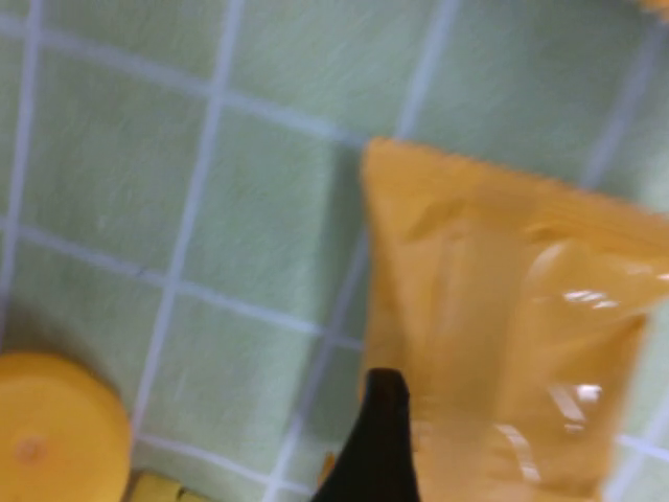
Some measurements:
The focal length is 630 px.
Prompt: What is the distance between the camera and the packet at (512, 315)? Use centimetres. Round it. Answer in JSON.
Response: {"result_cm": 15}

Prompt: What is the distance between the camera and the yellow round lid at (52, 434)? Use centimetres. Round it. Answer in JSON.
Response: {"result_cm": 15}

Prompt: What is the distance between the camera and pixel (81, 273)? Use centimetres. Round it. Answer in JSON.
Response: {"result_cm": 17}

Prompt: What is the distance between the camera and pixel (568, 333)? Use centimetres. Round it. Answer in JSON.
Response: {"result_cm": 15}

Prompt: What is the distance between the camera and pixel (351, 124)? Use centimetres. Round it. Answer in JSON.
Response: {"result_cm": 15}

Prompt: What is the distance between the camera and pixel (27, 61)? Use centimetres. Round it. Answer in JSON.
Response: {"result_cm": 15}

